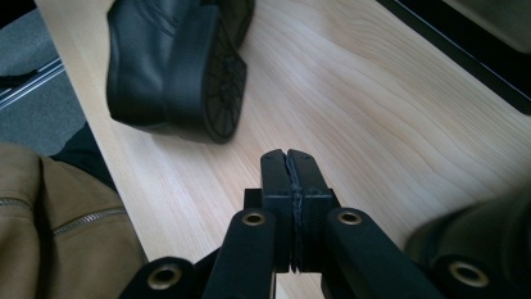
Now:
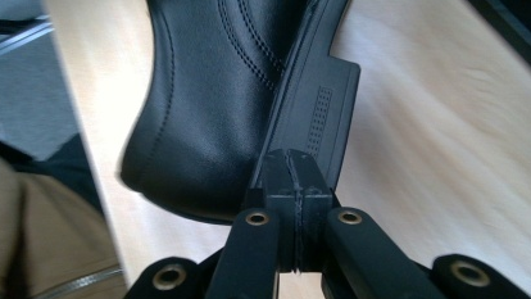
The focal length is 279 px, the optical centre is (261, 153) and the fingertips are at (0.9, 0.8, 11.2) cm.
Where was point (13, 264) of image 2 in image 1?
[38, 199]
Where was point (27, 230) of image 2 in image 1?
[45, 182]
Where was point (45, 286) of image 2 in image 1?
[62, 222]
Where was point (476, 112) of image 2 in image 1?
[359, 45]
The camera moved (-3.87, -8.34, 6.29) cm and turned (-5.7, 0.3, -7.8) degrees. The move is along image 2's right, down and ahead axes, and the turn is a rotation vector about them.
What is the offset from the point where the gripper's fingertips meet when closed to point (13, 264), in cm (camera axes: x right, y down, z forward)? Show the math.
Match in image 1: (38, 199)
Lens distortion: small
Without the rotation = (38, 199) rotated by (5.7, -0.3, 7.8) degrees = (35, 140)
Shift in y = 140 - 264 = -124 px
Pixels from centre = 140 - 153 = -13 px
Depth = (focal length * move down - pixels from centre * move ahead) / shift = (279 * (-8.34) - (-13) * 6.29) / (-124) = (-2326.86 - (-81.77)) / (-124) = -2245.09 / (-124) = 18.1 cm
Right of the camera = (x - centre x) * depth / focal length = (13 - 261) * 18.1 / 279 = -16.1 cm
Down from the camera = (y - centre y) * depth / focal length = (264 - 153) * 18.1 / 279 = 7.2 cm
From the fingertips = (right, down, depth) - fingertips = (-16.1, 7.2, 18.1) - (0.9, 0.8, 11.2) = (-17.0, 6.4, 6.9) cm
Would the fingertips close on that exact spot? no
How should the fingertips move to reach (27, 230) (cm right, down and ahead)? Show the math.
Match in image 1: (45, 182)
Lens distortion: small
Without the rotation = (45, 182) rotated by (5.7, -0.3, 7.8) degrees = (43, 125)
Shift in y = 125 - 230 = -105 px
Pixels from centre = 125 - 153 = -28 px
Depth = (focal length * move down - pixels from centre * move ahead) / shift = (279 * (-8.34) - (-28) * 6.29) / (-105) = (-2326.86 - (-176.12)) / (-105) = -2150.74 / (-105) = 20.5 cm
Right of the camera ≈ -17.4 cm
Down from the camera ≈ 5.7 cm
From the fingertips = (right, down, depth) - fingertips = (-17.4, 5.7, 20.5) - (0.9, 0.8, 11.2) = (-18.3, 4.9, 9.3) cm
Would the fingertips close on that exact spot? no
